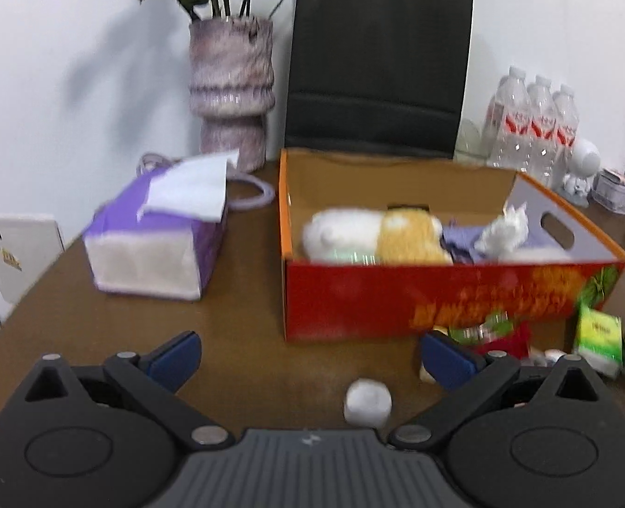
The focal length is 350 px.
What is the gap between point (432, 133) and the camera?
18.35 inches

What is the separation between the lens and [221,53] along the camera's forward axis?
1.318ft

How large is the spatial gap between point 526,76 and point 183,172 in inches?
24.44

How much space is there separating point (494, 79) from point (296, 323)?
579mm

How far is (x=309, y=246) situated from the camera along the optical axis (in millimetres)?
293

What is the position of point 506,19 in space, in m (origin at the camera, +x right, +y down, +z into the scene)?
(0.352, -0.423, 0.447)

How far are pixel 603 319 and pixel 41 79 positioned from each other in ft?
3.275

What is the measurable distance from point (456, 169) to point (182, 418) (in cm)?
43.2

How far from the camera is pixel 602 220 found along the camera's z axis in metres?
0.502

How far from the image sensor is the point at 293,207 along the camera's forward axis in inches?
16.55

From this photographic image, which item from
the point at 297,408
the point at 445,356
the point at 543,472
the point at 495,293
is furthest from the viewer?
the point at 495,293

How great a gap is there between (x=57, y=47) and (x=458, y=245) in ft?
2.643

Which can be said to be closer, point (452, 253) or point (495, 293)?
point (495, 293)

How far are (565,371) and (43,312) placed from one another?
0.349 m

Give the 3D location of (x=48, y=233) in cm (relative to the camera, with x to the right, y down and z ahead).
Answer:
(-67.3, -4.9, 69.9)

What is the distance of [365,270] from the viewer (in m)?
0.203

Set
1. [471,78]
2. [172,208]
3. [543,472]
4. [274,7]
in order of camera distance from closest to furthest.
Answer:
[543,472]
[172,208]
[274,7]
[471,78]

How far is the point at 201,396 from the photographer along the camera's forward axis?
19.6 cm

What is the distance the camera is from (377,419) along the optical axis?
0.600 feet

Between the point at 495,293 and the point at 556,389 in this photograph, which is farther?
the point at 495,293

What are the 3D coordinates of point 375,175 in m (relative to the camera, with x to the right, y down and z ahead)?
(0.077, -0.095, 0.411)

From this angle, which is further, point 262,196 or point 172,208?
point 262,196

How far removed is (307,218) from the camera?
0.399m
